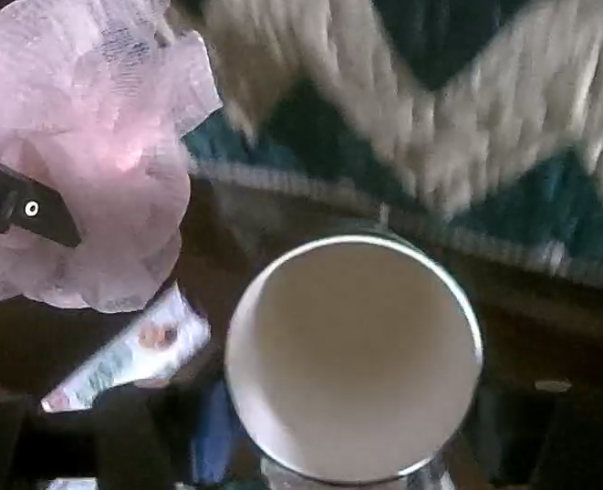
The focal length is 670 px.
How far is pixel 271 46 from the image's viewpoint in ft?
1.133

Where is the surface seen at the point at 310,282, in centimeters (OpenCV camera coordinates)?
(0.2, 0.6, 11.7)

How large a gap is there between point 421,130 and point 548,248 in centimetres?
11.4

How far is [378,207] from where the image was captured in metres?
0.435

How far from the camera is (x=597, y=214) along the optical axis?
338 mm

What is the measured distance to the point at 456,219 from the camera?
1.318ft

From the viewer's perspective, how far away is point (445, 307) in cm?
11.4

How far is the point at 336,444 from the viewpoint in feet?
0.358

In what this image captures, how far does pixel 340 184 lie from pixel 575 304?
20.1 cm

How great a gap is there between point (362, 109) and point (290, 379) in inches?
10.13

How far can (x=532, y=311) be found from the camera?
0.497m

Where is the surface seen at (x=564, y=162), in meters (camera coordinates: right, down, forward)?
(0.129, -0.040, 0.318)

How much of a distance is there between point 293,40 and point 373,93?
49 millimetres

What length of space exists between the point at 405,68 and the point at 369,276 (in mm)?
218

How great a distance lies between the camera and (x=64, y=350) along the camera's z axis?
65.6 centimetres

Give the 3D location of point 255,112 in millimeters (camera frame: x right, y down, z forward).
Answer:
(-29, -83, 427)

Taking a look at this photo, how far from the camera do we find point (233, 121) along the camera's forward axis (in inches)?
17.59
